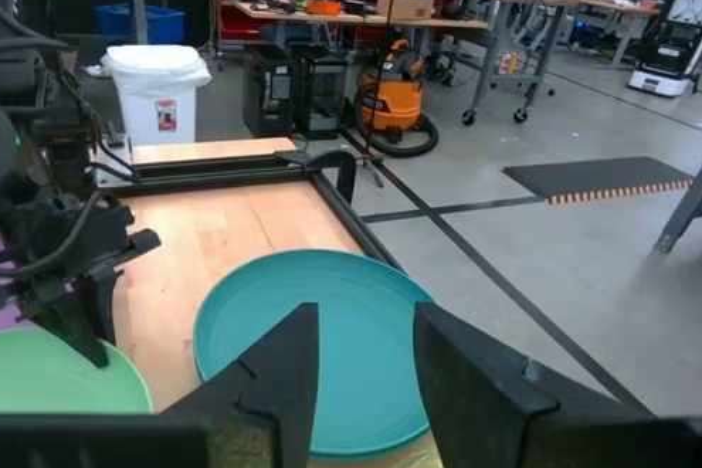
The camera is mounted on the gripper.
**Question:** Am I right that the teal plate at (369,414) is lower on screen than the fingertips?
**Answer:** yes

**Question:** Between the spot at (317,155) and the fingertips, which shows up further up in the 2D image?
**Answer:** the spot at (317,155)

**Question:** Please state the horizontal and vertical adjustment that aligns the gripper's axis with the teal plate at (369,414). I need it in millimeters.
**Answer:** right by 32 mm, down by 221 mm

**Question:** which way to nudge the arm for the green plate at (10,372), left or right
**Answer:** left

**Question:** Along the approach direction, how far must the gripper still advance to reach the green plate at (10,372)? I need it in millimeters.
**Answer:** approximately 223 mm

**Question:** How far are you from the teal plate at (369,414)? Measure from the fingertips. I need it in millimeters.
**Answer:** approximately 312 mm

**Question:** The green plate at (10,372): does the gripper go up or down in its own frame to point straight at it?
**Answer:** down

